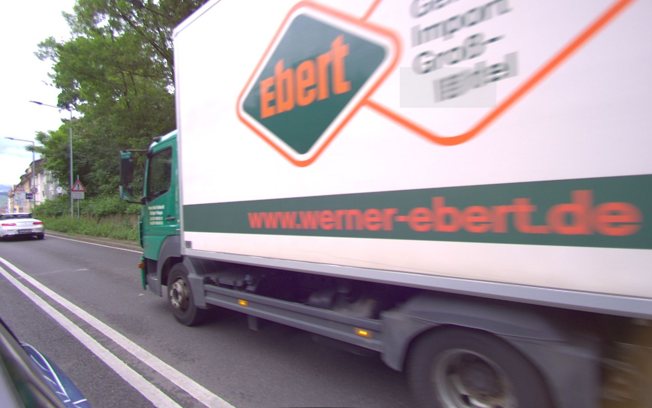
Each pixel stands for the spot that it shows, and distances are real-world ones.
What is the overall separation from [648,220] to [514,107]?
706mm

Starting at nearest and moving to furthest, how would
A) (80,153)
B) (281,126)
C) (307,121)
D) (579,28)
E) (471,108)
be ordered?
(579,28)
(471,108)
(307,121)
(281,126)
(80,153)

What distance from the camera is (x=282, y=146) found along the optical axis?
2.67 metres

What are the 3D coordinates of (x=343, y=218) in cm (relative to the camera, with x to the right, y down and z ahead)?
(15, 10, 226)

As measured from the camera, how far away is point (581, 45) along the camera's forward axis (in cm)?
147

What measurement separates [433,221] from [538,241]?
51 cm

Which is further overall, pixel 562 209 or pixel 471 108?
pixel 471 108

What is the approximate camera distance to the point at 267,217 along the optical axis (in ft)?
9.24

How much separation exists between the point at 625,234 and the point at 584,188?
23cm

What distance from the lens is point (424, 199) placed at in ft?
6.41

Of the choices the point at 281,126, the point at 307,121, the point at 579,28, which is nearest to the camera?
the point at 579,28

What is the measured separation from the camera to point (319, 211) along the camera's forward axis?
244cm

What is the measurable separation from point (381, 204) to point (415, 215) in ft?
0.74

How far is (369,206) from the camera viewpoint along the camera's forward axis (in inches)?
85.1

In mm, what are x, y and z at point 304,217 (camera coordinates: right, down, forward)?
(-123, 106, 2496)

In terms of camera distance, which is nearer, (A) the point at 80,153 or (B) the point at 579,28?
(B) the point at 579,28

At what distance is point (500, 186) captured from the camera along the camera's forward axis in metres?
1.71

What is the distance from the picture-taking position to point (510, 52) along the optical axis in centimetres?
166

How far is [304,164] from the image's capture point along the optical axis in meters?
2.47

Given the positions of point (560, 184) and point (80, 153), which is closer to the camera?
point (560, 184)

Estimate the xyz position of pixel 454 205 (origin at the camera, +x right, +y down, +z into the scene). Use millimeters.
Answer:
(733, 13, 1861)

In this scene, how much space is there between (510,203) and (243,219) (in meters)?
2.16

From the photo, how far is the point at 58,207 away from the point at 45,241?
52.2 ft
